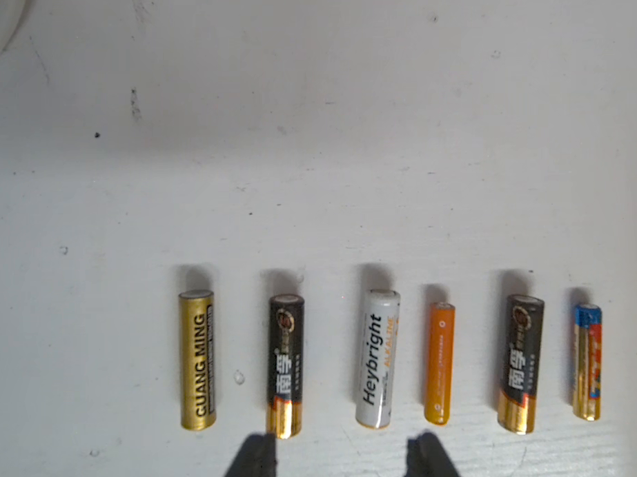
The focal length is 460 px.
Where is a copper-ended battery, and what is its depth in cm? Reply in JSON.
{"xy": [518, 385], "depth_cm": 18.1}
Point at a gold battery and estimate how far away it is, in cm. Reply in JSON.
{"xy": [196, 302], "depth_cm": 17.6}
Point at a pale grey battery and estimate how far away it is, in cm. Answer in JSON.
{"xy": [380, 299], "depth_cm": 17.9}
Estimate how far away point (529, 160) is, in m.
0.192
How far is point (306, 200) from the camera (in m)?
0.189
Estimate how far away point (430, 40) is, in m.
0.189
